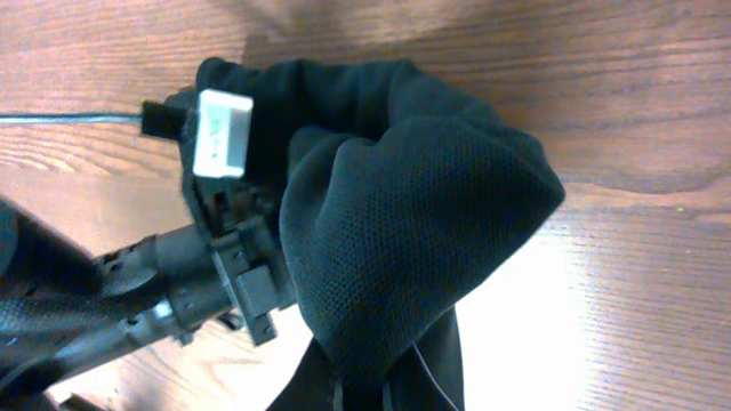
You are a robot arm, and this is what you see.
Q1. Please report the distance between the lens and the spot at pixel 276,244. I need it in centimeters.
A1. Approximately 19.2 centimetres.

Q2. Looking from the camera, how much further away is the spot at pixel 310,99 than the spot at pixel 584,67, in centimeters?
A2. 4.3 centimetres more distance.

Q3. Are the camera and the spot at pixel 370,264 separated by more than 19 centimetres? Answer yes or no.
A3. no

